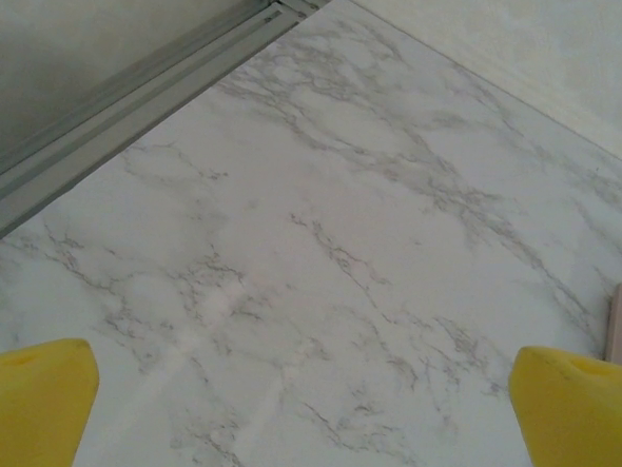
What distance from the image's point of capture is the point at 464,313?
32.9cm

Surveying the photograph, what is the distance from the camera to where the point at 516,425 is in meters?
0.291

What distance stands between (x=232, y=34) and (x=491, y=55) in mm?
302

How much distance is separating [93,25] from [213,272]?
24.0 centimetres

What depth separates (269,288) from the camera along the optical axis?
300 millimetres

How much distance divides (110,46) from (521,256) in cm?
42.2

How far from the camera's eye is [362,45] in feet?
1.589

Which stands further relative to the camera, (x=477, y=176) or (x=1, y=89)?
(x=477, y=176)

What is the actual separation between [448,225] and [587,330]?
0.471 ft

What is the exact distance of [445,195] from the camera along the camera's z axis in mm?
391

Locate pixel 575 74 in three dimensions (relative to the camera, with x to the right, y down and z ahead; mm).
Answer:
(287, -173, 453)

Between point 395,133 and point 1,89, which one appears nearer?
point 1,89

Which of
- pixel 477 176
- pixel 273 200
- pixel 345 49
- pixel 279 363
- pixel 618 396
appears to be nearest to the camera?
pixel 618 396

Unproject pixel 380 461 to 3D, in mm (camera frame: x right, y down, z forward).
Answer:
(43, 143, 257)

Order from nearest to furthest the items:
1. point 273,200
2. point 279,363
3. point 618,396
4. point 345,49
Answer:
point 618,396, point 279,363, point 273,200, point 345,49

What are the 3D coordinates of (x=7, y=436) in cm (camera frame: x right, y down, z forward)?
(-5.1, 3.4, 6.7)

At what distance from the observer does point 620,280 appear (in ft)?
1.277

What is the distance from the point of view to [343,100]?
427mm

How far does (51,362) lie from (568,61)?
538mm

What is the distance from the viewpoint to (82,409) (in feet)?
0.291

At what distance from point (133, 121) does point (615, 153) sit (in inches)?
20.80

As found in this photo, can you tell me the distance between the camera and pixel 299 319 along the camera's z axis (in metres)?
0.293
